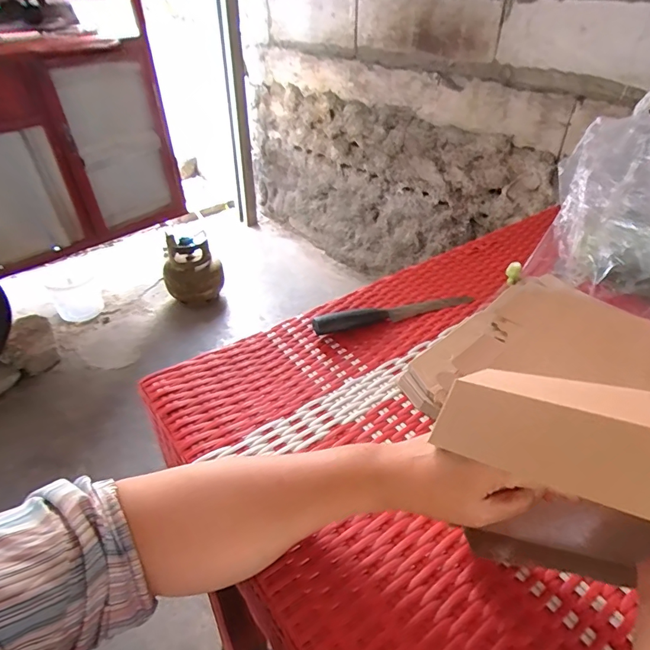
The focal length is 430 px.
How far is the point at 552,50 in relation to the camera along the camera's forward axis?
115.7 cm

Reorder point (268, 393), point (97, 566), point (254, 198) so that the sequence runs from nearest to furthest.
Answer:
point (97, 566), point (268, 393), point (254, 198)

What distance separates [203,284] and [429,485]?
1637 millimetres

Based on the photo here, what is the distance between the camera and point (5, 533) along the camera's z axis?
0.856 ft

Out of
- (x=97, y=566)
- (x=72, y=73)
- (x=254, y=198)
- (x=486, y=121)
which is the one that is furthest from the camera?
(x=254, y=198)

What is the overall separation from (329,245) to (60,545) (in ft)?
6.799

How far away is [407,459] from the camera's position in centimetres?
31.8

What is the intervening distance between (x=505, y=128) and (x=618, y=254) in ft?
2.855

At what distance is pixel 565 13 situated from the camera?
1098 millimetres

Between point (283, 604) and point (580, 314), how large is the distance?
0.501 m

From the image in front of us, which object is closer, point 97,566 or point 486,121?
point 97,566

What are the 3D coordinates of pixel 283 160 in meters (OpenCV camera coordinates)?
(-0.226, -0.891, 2.326)

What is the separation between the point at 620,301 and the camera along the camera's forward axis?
640 mm

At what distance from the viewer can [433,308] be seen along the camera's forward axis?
624mm

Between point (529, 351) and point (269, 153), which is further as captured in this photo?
point (269, 153)

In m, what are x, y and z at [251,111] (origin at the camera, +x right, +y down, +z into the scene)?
(-0.412, -1.204, 2.418)

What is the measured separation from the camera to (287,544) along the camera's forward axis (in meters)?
0.317

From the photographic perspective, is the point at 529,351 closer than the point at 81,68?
Yes

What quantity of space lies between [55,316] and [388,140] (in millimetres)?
1512

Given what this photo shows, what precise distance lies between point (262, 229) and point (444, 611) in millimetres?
2401

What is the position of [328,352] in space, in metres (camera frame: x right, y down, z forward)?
(0.005, 0.035, 0.547)

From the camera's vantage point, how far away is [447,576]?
13.30 inches

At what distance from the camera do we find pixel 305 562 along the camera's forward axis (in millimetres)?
343
